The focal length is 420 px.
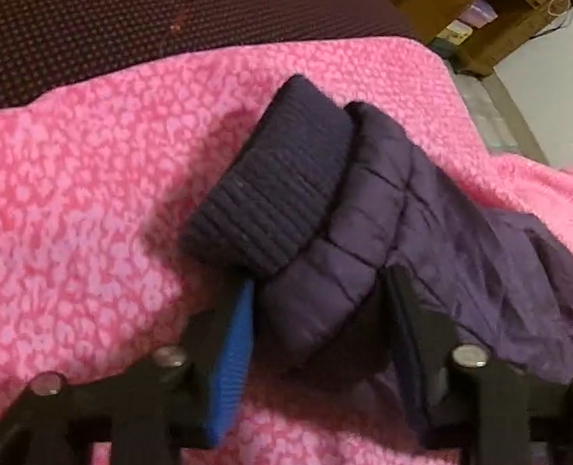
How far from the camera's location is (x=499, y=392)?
0.068m

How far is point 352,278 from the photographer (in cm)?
10.3

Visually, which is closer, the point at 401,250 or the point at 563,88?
the point at 401,250

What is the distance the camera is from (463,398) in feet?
0.239

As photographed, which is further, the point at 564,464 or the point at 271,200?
the point at 271,200

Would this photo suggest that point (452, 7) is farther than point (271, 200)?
Yes

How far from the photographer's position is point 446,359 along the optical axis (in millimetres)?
78

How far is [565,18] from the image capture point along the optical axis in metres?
1.517

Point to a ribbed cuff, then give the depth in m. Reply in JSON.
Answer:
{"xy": [276, 184], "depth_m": 0.105}

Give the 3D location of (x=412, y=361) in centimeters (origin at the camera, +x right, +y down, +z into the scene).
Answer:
(2.5, 2.7, 8.0)

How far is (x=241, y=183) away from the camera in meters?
0.103

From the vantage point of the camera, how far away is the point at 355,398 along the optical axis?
0.377 feet

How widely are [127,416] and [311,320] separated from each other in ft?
0.163

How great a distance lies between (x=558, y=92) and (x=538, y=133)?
23.8 cm

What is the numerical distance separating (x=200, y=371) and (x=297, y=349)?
31mm

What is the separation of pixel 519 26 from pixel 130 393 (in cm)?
198.7

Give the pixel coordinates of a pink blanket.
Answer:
[22,198]

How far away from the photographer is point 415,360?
0.080 meters

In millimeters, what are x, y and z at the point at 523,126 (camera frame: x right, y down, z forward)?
(1182, -502, 1814)
